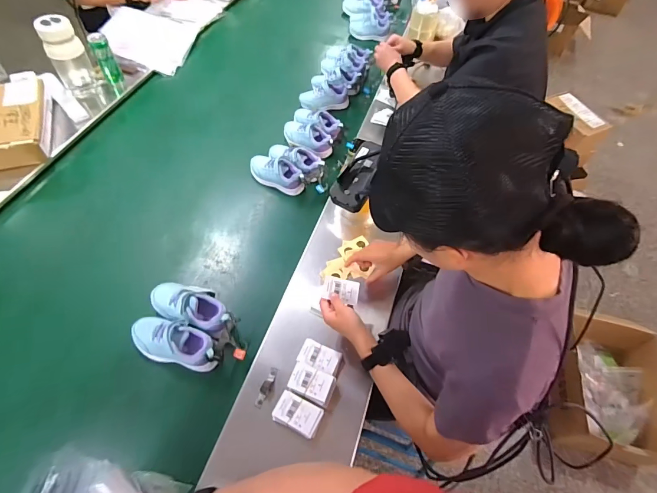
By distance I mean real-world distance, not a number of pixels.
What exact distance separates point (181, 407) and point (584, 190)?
194.4cm

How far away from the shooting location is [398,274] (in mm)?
844

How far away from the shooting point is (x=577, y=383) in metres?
1.166

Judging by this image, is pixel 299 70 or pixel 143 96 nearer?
pixel 143 96

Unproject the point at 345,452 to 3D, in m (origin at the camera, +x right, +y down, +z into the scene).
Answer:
(0.030, 0.369, 0.646)

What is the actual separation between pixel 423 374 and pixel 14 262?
0.885 meters

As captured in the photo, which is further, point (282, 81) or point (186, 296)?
point (282, 81)

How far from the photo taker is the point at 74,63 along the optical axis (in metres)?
1.062

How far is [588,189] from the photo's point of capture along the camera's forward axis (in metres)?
1.749

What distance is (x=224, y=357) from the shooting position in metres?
0.736

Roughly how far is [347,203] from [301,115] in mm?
750

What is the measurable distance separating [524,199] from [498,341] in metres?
0.190

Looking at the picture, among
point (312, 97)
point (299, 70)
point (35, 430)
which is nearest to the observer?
point (35, 430)

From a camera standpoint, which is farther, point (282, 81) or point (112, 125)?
point (282, 81)

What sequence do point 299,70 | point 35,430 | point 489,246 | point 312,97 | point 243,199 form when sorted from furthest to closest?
point 299,70 > point 312,97 > point 243,199 > point 35,430 > point 489,246

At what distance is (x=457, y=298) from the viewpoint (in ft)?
1.728

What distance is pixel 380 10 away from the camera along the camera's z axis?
143.0 cm

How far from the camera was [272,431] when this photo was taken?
65.4cm

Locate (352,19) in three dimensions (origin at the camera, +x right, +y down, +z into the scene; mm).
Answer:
(93, -888, 1409)

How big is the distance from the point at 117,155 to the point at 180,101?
0.277 metres

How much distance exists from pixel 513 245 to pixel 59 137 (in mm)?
1183

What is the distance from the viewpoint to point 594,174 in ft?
5.644

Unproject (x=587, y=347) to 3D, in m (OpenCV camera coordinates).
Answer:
(0.983, 0.384, 1.371)
